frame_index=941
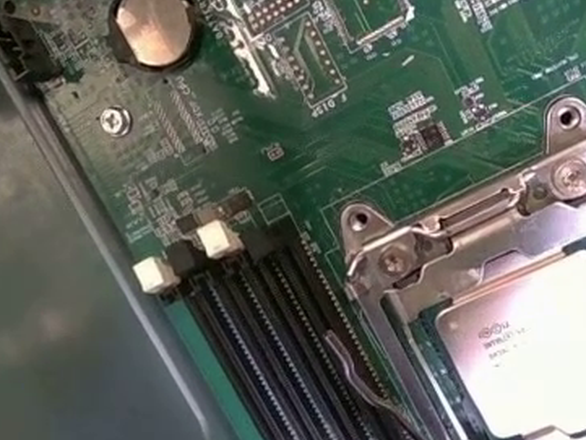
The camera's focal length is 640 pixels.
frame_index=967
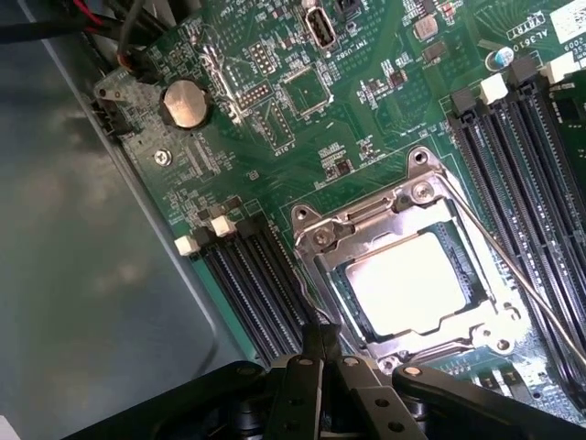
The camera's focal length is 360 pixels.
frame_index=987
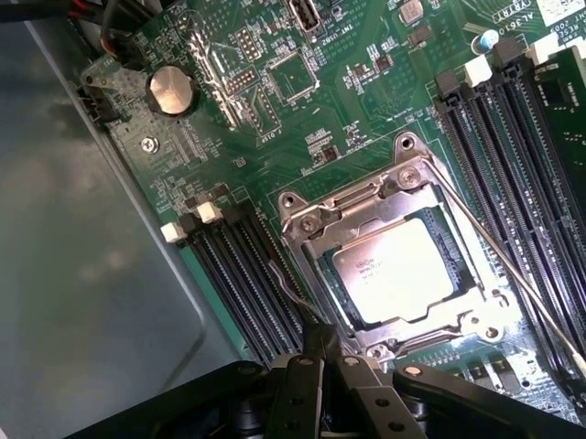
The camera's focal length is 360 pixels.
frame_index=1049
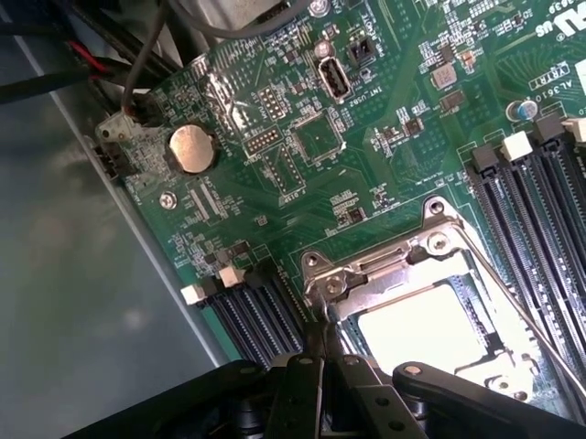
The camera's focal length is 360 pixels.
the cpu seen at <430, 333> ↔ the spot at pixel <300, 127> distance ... 10 centimetres
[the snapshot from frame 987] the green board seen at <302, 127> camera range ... 15 centimetres
